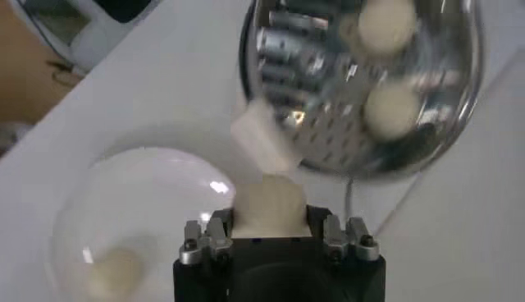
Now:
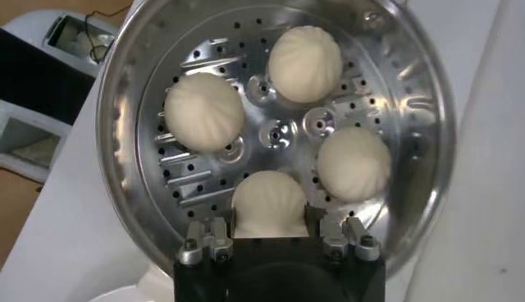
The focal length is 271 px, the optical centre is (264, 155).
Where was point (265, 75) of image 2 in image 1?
[355, 21]
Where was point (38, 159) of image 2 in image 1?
[58, 32]
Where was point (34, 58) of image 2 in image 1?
out of view
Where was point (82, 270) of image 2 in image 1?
[130, 126]
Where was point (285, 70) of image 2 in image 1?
[376, 21]
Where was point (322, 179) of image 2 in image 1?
[368, 111]
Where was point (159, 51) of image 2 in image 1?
out of view
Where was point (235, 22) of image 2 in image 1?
out of view
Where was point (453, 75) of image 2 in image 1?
hidden
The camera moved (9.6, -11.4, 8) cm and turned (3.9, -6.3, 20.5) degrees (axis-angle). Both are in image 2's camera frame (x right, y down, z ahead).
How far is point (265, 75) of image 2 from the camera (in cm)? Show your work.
In image 1: (355, 21)
Lens distortion: small
Without the rotation = (355, 21) rotated by (-3.9, 6.3, -20.5) degrees = (335, 11)
Shift in x = 335 − 265 = 70 px
Pixels from centre = 335 − 264 = 71 px
Depth = (focal length × move right − pixels from centre × move ahead) ÷ shift = (271 × 9.6 − 71 × 8) ÷ 70 = (2601.6 − 568) ÷ 70 = 2033.6 ÷ 70 = 29.1 cm
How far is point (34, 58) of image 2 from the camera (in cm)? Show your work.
In image 1: out of view, so can't triangulate
Depth ≈ 71.2 cm
